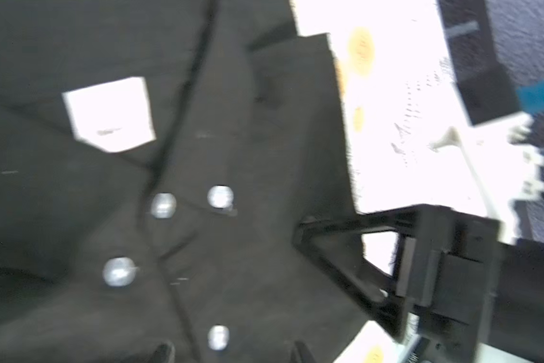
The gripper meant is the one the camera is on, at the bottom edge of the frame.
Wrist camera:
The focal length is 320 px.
From the tips of the fingers, how far forward along the approach axis is the white label at column 108, row 109? Roughly is fine.
81 millimetres
How far sideways must you move the gripper to be aligned with the white label at column 108, row 109? Roughly is fine.
54 millimetres to the left
In the end effector frame, what up/down move lines me up with the white label at column 108, row 109? Roughly is fine.
46 millimetres up
